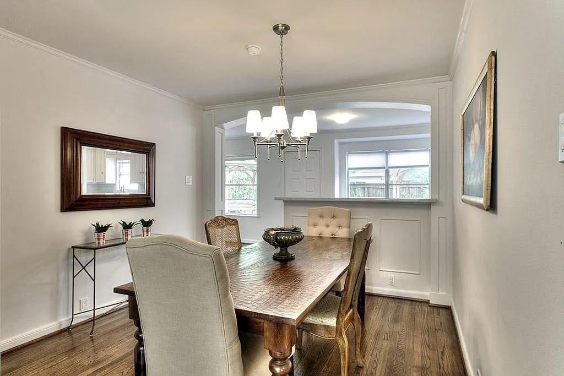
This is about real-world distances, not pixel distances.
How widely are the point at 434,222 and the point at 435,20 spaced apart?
2.02 m

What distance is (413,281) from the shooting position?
3.68m

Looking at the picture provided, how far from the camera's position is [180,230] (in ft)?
14.1

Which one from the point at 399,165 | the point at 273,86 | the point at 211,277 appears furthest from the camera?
the point at 399,165

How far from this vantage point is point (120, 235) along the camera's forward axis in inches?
136

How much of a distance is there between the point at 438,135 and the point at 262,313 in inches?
116

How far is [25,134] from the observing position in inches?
104

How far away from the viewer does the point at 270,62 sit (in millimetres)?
3092

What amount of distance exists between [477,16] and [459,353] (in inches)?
89.0

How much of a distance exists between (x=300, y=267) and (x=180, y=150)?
2780 millimetres

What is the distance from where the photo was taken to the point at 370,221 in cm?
388

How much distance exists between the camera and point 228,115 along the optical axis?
4570mm

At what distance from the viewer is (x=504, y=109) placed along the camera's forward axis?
129 cm

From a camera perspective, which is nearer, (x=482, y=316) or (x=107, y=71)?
(x=482, y=316)

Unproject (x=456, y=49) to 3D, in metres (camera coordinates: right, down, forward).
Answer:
(1.44, -1.14, 2.72)

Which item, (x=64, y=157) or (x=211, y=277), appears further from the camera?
(x=64, y=157)

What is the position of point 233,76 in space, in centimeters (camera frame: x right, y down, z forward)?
(-51, -118, 349)

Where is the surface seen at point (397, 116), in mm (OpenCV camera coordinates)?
(2016, -1241, 5773)

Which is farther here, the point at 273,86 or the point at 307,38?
the point at 273,86

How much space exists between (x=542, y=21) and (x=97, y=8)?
2427mm

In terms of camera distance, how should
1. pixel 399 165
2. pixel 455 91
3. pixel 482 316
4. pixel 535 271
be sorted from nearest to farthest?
pixel 535 271 → pixel 482 316 → pixel 455 91 → pixel 399 165

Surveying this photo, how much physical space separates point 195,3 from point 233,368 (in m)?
2.11

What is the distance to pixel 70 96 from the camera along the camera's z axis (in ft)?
9.80
